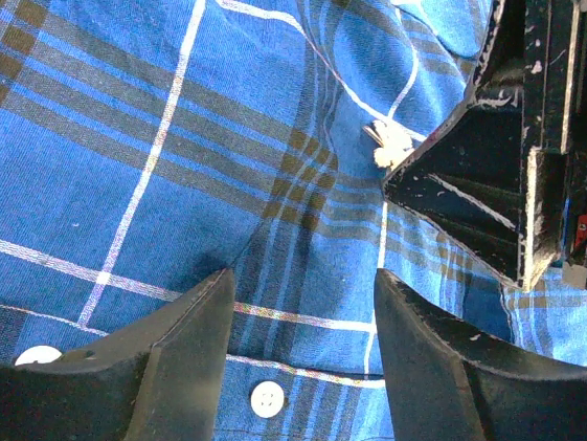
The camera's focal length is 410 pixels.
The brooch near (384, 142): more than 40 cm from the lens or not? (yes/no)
No.
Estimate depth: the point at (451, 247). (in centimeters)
Approx. 21.8 cm.
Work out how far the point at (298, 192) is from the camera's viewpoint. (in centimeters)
Approx. 15.9 cm.
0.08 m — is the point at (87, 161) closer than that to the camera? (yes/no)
No.
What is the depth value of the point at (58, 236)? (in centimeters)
Approx. 12.1 cm.
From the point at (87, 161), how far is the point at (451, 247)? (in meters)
Approx. 0.177 m.
